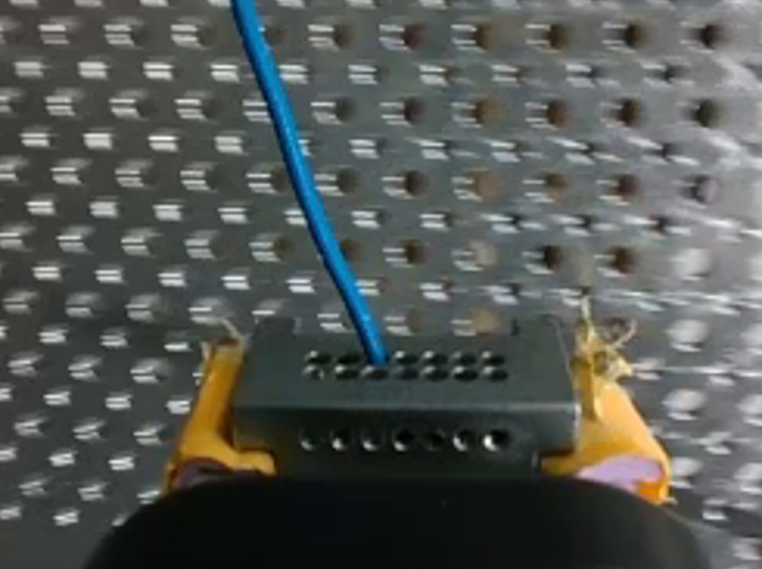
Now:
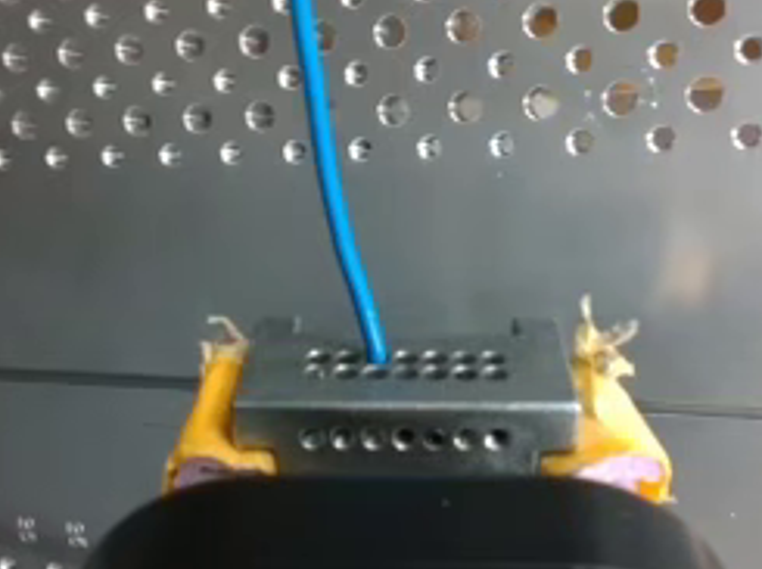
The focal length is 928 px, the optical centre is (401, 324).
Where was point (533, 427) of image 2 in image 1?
moved
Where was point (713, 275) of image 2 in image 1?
out of view
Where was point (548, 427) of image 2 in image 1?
moved
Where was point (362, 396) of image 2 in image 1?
moved
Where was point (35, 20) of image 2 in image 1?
out of view
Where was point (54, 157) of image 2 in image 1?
out of view
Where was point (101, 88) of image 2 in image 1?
out of view
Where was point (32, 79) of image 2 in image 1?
out of view
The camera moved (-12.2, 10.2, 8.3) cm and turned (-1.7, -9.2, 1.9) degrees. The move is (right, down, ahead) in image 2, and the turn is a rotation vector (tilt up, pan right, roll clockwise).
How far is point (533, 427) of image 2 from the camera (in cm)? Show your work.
Match in image 1: it moved, so can't triangulate
Depth ≈ 11.2 cm
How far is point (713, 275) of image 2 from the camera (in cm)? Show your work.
Match in image 1: out of view, so can't triangulate
Depth ≈ 23.7 cm
